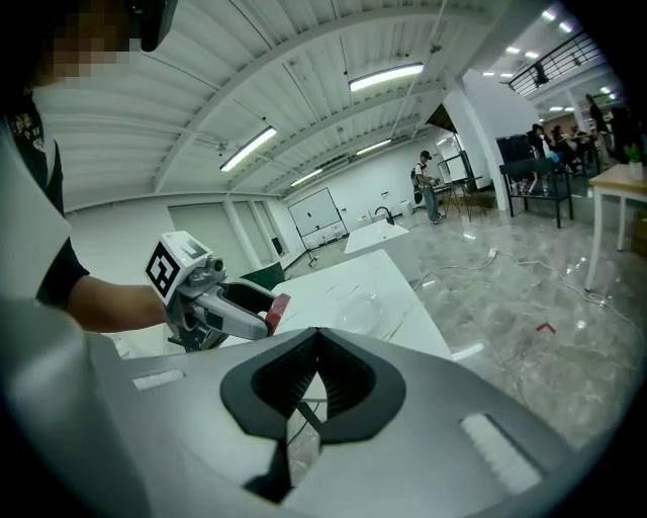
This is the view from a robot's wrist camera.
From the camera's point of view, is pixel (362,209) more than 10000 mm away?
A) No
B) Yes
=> A
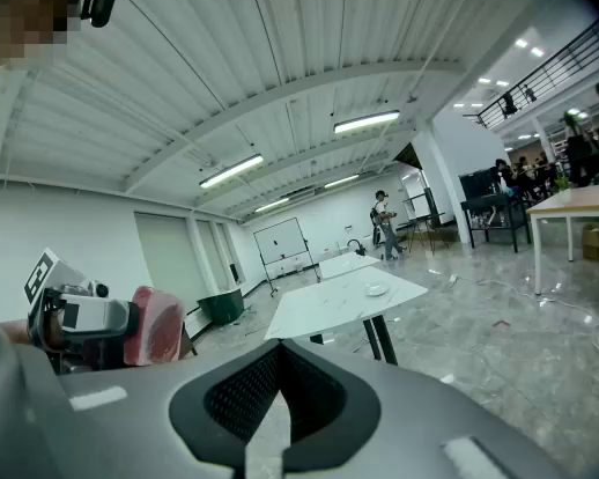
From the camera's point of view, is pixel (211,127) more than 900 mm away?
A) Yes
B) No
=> A
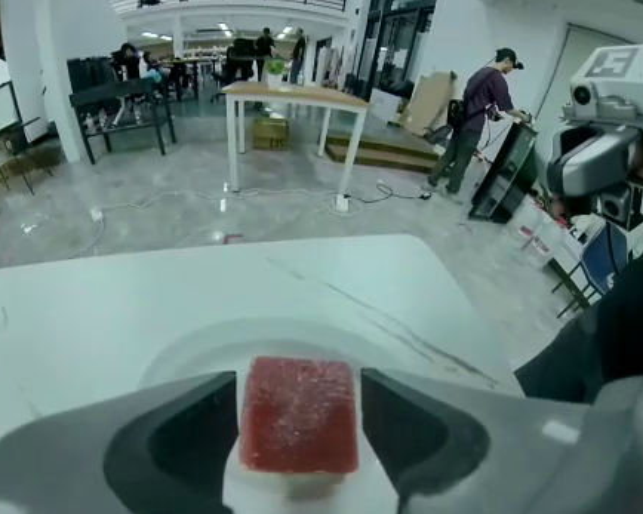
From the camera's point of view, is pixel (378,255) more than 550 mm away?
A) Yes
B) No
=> B
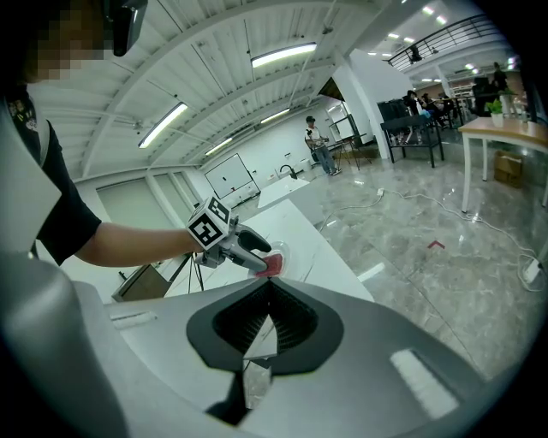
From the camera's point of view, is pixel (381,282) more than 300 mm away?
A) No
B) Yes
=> B
